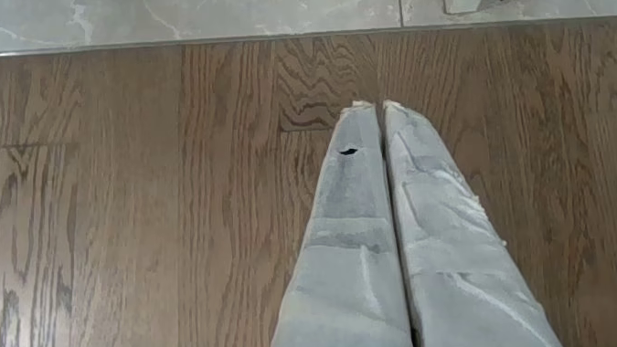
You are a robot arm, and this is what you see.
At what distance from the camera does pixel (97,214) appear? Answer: approximately 744 mm
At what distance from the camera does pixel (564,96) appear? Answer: approximately 752 mm
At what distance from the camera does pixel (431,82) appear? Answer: approximately 766 mm
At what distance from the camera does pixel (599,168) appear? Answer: approximately 730 mm
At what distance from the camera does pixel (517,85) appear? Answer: approximately 759 mm
